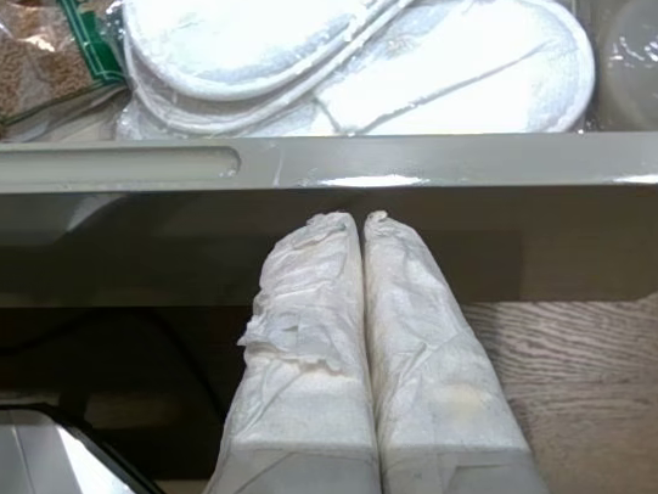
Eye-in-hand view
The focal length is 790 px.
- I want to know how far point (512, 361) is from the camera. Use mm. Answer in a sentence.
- Point (512, 361) lies at roughly 841 millimeters from the camera.
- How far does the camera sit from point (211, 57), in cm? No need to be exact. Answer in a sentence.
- The z-distance from the camera to point (211, 57) is 42 centimeters.
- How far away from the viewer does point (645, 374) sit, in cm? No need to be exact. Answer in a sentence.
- From where the picture was taken, point (645, 374) is about 84 centimeters away.
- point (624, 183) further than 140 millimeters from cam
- yes
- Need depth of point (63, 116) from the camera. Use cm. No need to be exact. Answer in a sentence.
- Point (63, 116) has a depth from the camera of 48 centimeters.
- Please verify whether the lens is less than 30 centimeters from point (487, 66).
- no
